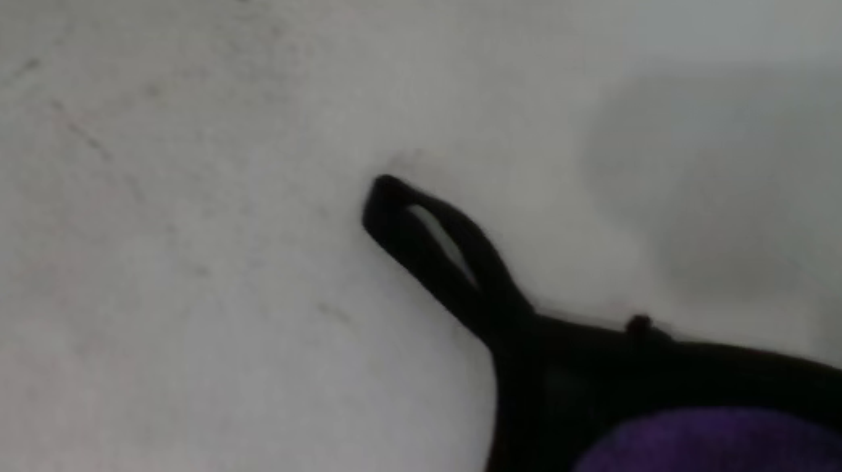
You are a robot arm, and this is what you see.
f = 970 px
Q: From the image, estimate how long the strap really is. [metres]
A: ~0.046m
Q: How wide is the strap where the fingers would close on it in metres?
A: ~0.019m
